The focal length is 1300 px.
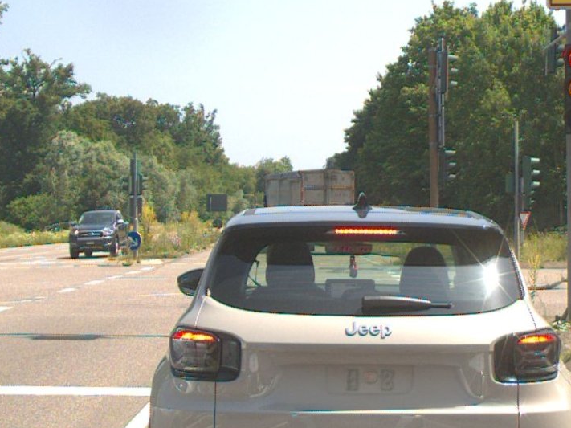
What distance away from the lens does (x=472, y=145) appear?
6872 cm

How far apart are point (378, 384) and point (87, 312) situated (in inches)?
612

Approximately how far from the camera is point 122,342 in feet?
52.3

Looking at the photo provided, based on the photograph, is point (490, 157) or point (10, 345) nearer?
point (10, 345)

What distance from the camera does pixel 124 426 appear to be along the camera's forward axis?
933 cm

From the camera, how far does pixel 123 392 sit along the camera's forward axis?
36.8 feet

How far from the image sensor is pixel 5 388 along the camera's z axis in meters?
11.4

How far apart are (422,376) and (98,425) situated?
4.89m

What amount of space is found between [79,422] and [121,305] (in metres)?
12.6

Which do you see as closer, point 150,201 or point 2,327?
point 2,327

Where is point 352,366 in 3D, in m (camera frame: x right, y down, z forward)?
(0.26, 0.56, 4.95)

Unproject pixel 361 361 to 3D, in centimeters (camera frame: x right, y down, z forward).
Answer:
(29, 54, 495)

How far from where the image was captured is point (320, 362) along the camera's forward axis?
16.4ft

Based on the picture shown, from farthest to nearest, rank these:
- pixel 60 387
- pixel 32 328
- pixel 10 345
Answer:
pixel 32 328, pixel 10 345, pixel 60 387

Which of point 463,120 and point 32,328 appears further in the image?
point 463,120

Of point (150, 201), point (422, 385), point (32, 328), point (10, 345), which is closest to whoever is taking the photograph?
point (422, 385)

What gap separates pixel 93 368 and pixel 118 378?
91 centimetres

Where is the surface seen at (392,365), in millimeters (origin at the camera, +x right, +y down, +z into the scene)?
(407, 551, 4915)

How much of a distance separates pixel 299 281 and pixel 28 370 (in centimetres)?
812

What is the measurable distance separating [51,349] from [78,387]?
3.42 metres

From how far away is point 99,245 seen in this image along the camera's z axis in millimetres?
51591

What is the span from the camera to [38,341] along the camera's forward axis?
15783mm

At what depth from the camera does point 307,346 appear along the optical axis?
488 centimetres
